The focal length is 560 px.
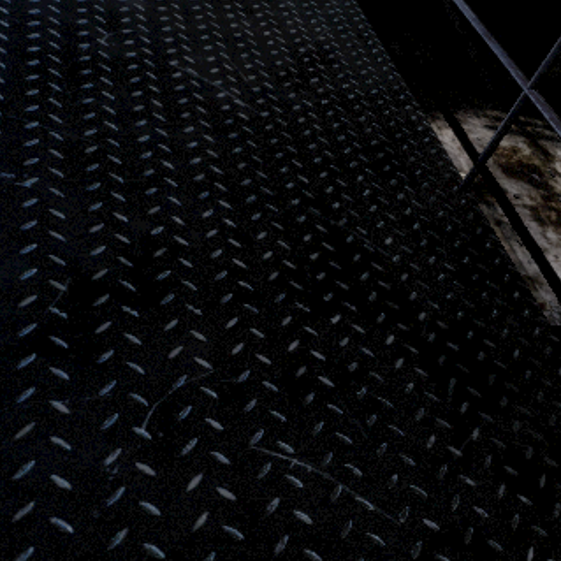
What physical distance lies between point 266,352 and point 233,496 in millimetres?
309

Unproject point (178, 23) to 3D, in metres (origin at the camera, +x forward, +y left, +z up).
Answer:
(1.97, 0.33, 0.87)

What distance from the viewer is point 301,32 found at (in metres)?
2.23

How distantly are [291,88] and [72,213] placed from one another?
0.94 m

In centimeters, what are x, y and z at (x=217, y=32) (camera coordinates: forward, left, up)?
(202, 21, 87)

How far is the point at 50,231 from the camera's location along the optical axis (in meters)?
1.26

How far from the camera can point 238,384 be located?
114 centimetres

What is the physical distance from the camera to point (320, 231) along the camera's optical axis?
151 centimetres

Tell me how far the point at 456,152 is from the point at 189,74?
9531 millimetres

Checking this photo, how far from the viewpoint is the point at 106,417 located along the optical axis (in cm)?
103

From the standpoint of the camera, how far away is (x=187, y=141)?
62.2 inches

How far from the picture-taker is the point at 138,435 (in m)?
1.02

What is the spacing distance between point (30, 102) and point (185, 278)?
629 mm

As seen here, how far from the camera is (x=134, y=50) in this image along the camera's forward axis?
5.85 ft

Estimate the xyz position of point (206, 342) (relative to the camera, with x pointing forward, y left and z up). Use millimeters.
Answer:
(1184, 141, -125)

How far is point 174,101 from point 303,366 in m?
0.91

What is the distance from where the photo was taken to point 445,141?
34.5 feet

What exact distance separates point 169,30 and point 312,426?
1.43 meters
